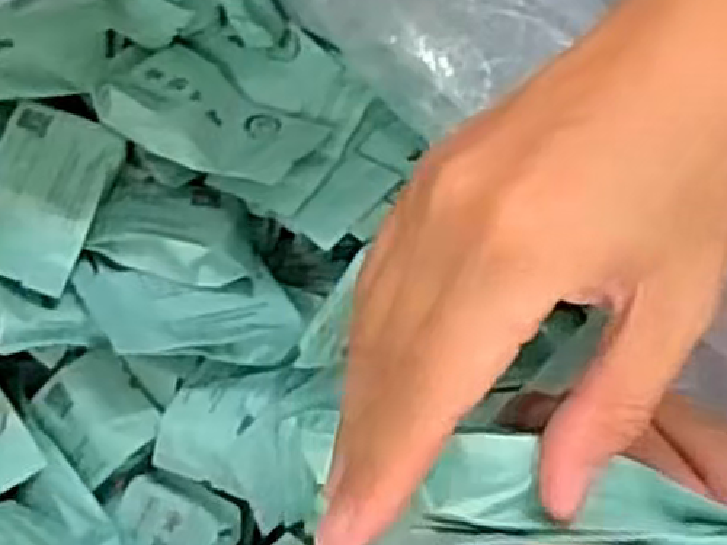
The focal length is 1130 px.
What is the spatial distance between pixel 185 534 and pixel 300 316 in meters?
0.12

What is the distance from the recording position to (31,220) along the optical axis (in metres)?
0.53

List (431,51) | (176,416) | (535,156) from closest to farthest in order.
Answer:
(535,156), (431,51), (176,416)

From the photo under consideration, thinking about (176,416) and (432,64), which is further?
(176,416)

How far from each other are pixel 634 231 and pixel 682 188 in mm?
15

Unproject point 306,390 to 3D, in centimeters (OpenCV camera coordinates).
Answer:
(-2.8, 5.6, 54.6)

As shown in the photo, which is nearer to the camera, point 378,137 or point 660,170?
point 660,170

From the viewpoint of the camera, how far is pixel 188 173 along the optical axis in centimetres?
56.1

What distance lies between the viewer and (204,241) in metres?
0.55

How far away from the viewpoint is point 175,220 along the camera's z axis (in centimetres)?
56.0

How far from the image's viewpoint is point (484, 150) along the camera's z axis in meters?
0.26

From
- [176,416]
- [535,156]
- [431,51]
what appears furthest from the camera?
[176,416]

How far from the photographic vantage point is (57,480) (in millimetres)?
548

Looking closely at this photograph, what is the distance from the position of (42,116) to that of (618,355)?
0.38 m

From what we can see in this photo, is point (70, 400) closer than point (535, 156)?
No

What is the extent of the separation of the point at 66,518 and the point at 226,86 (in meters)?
0.23

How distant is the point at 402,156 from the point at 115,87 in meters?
0.15

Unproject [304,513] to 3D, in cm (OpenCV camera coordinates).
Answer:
(-2.8, 11.4, 54.2)

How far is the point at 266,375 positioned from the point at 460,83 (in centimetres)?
18.5

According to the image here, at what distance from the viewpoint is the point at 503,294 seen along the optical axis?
0.24 meters

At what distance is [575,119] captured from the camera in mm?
251

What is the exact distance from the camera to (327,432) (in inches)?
20.74

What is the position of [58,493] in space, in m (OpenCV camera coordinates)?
(-0.147, 0.106, 0.544)
